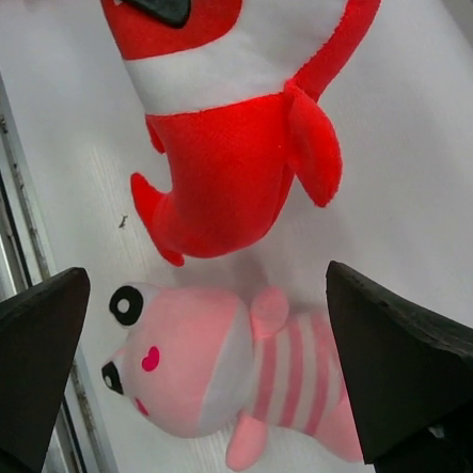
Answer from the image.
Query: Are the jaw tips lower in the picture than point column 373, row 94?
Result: Yes.
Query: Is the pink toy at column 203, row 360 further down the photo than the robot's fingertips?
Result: Yes.
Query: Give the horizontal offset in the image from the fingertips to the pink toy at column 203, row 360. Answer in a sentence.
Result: In the left-right direction, the pink toy at column 203, row 360 is displaced from the claw by 6mm to the left.
